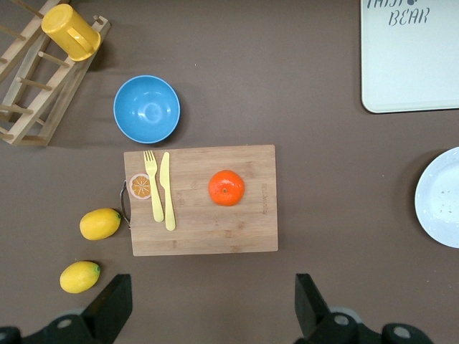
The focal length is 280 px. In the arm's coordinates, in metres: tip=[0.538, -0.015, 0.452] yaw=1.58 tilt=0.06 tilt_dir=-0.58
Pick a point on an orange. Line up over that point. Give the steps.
Orange: pixel (226, 188)
Spot straight below the gripper: (233, 178)
Gap right in the picture ≈ -0.013 m
Gap up in the picture ≈ -0.018 m
Picture right, in the arm's axes = (cos(yaw), sin(yaw)) = (cos(1.58), sin(1.58)) = (-0.009, 1.000)
Picture up, in the arm's axes = (-sin(yaw), cos(yaw)) = (-1.000, -0.009)
Move = gap right × picture right + gap up × picture up = -0.013 × (-0.009, 1.000) + (-0.018) × (-1.000, -0.009) = (0.018, -0.013) m
New position = tip + move = (0.538, -0.015) + (0.018, -0.013) = (0.556, -0.028) m
Length of the move = √(0.018² + (-0.013)²) = 0.022 m
Lined up already (within 0.02 m)? 0.022 ≥ 0.02, so no
